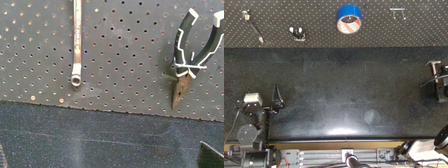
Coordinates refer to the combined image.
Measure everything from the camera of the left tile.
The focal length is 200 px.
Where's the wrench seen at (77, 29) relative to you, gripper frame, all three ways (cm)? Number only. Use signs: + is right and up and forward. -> (-4.5, +0.9, +23.7)
